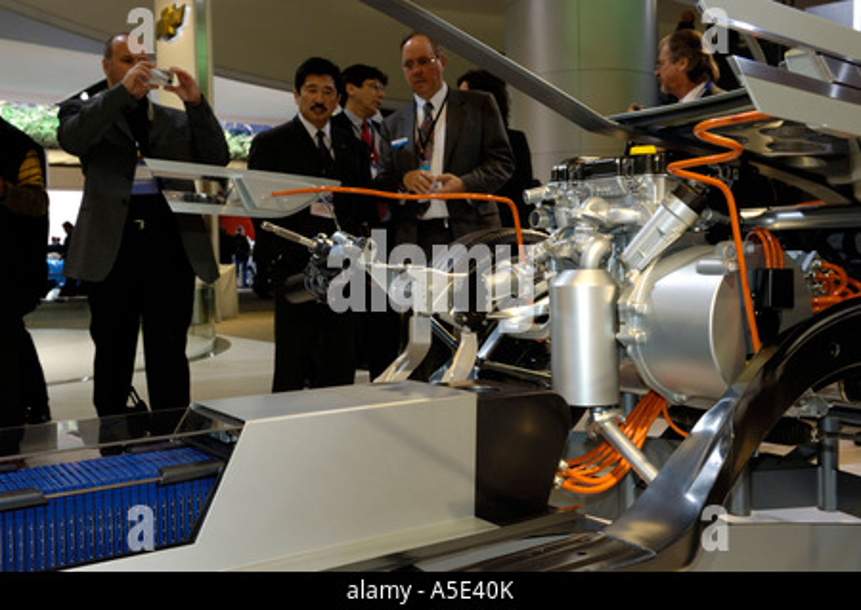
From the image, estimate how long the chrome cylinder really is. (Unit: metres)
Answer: About 0.31 metres.
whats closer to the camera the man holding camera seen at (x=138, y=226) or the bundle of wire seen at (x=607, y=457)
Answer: Should be the bundle of wire.
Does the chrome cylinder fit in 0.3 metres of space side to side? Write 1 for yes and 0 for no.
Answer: 1
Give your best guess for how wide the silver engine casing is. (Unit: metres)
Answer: Best guess: 0.47 metres.
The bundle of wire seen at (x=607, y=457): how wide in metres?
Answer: 0.09 metres or so.
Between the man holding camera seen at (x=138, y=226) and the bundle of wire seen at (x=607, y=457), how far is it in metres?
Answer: About 2.09 metres, straight-line.
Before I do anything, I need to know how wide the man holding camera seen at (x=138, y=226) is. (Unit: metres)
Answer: About 0.46 metres.
